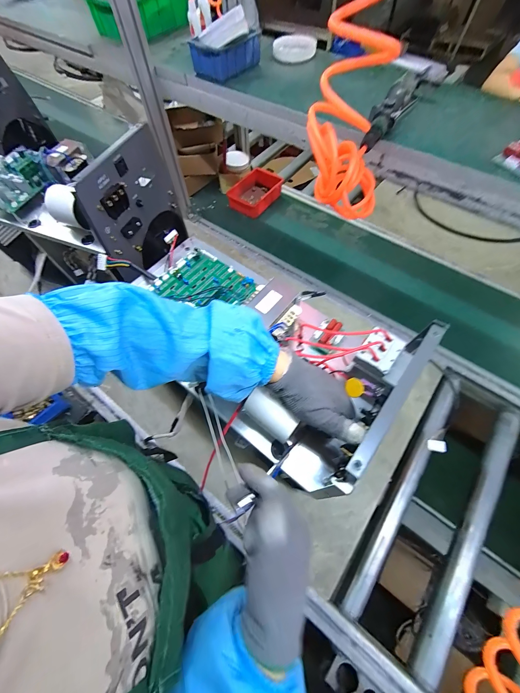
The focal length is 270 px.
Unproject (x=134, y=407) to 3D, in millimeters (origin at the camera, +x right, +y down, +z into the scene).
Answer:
(-320, 156, 674)

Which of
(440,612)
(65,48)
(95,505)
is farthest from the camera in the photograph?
(65,48)

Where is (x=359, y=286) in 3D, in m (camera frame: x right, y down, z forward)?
(0.319, -0.192, 0.851)

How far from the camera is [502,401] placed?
665 mm

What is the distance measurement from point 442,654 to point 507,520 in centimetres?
72.1

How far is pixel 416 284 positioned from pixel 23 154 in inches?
44.39

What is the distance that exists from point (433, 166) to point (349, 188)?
0.164m

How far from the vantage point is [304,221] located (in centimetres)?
95.5

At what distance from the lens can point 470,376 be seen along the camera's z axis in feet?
2.240

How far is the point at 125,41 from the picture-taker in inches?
26.22

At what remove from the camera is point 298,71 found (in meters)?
0.588

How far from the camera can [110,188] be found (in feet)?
1.676

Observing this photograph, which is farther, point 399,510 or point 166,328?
point 399,510

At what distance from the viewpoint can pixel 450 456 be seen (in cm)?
111.5

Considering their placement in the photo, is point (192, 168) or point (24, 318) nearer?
point (24, 318)

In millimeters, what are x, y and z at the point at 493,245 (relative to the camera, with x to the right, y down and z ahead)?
(754, -326, 858)

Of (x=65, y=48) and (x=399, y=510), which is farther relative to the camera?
(x=65, y=48)

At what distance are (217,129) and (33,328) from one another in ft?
3.237

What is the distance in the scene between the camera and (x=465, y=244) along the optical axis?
0.867m

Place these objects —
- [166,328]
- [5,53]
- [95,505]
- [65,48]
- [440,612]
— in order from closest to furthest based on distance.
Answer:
[95,505] < [166,328] < [440,612] < [65,48] < [5,53]

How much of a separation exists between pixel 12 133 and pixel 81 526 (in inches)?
49.43

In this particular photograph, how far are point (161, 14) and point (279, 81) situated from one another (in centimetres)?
44.3

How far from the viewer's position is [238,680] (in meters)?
0.204
